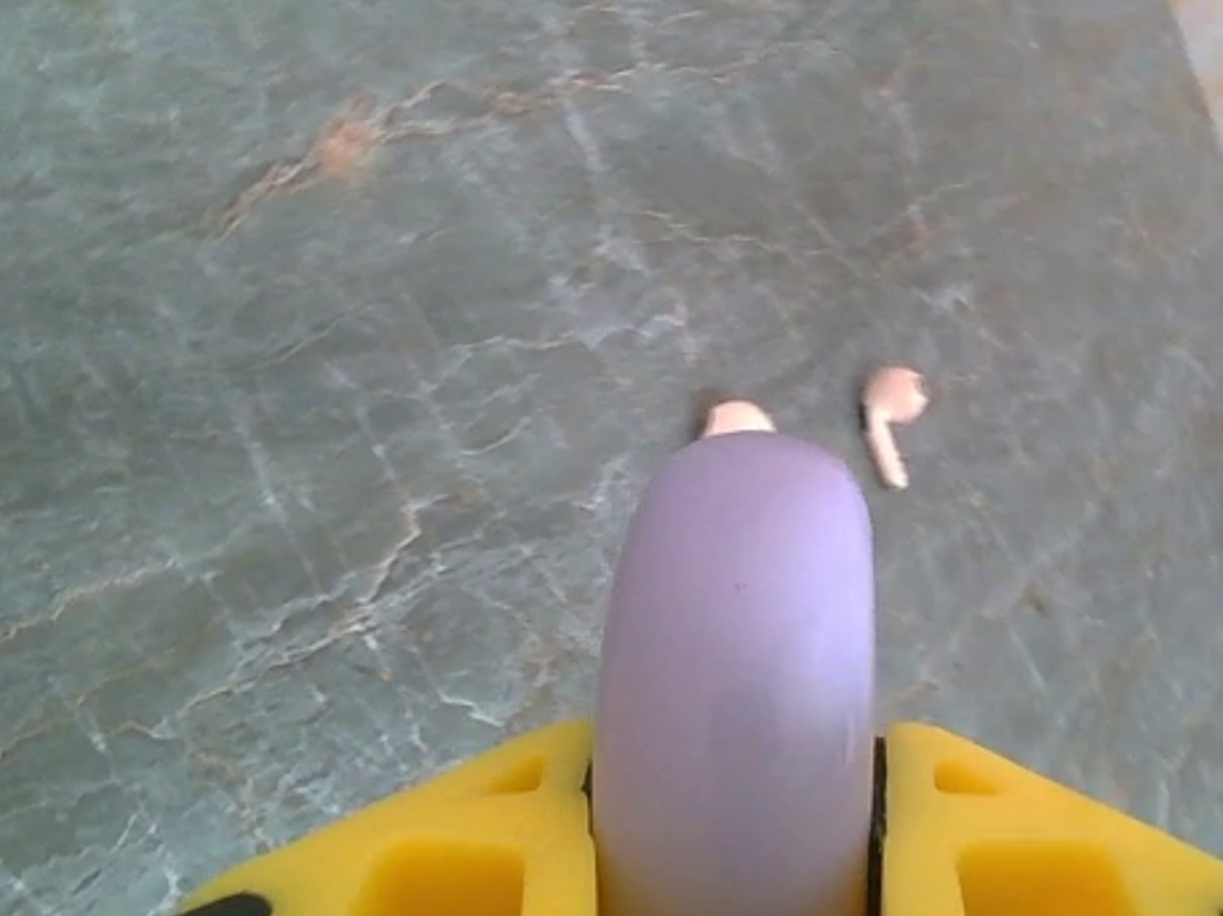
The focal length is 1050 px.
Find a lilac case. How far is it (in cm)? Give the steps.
Pixel: (735, 741)
Edge pixels: (594, 731), (874, 731)
Size in pixels = 874 - 594 = 280 px
Real size ≈ 1.9 cm
Depth = focal length * real size / size in pixels = 1050 * 1.9 / 280 = 7.1 cm
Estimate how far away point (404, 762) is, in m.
0.175
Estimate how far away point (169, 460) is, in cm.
16.4
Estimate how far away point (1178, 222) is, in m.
0.524
